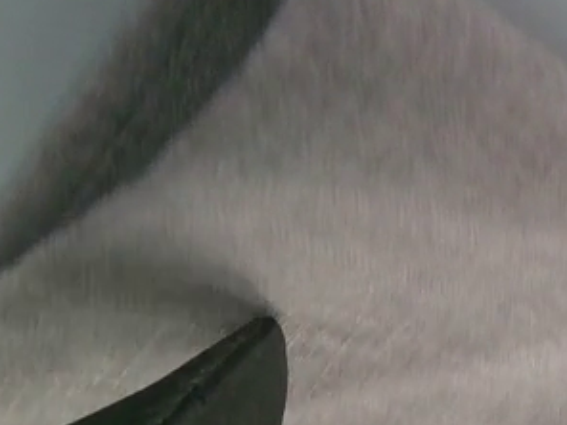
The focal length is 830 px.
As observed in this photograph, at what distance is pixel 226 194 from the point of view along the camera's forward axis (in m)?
0.143

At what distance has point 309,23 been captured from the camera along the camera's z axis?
0.437 feet

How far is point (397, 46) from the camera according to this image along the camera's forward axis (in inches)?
5.50

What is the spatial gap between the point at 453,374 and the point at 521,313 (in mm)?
21

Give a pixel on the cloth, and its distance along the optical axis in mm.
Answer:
(433, 364), 179 mm

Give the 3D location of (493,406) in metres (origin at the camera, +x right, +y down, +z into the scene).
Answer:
(0.051, 0.047, 0.194)

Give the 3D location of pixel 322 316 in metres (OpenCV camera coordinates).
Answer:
(0.008, 0.020, 0.162)

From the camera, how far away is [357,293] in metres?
0.162

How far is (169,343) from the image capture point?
0.500 feet

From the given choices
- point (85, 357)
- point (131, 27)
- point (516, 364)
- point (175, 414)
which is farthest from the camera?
point (516, 364)

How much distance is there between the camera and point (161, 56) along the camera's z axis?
0.129 m

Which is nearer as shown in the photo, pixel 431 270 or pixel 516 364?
pixel 431 270

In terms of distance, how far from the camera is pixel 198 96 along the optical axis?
133mm

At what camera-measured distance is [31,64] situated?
0.407 ft

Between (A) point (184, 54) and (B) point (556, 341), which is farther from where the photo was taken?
(B) point (556, 341)

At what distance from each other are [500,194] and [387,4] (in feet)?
0.156
